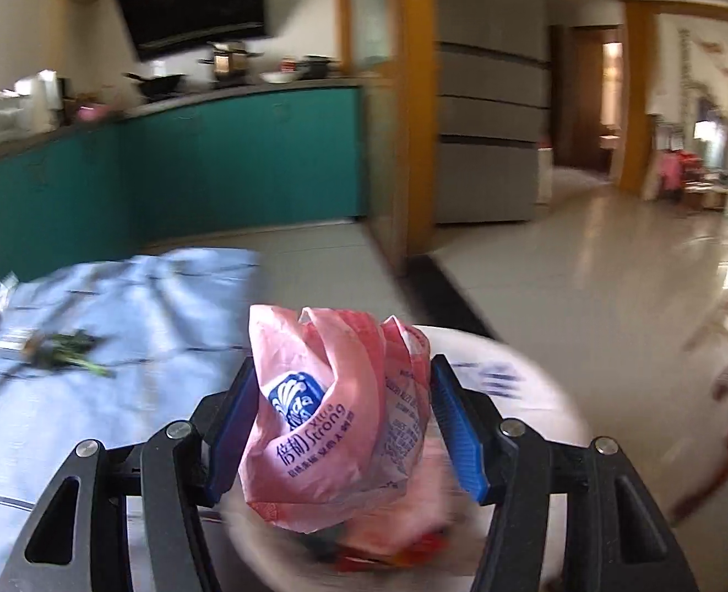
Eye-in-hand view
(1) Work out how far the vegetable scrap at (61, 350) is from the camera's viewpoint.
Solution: Looks like 25.4 cm.
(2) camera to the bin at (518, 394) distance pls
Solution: It's about 29.3 cm away.
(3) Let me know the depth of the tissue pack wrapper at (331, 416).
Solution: The camera is 9.0 cm from the tissue pack wrapper at (331, 416).
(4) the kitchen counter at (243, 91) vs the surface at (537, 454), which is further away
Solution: That's the kitchen counter at (243, 91).
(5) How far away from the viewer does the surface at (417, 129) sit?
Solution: 114.8 cm, roughly.
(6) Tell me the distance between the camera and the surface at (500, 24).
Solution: It's about 121.3 cm away.
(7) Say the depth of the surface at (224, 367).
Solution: Around 27.8 cm.
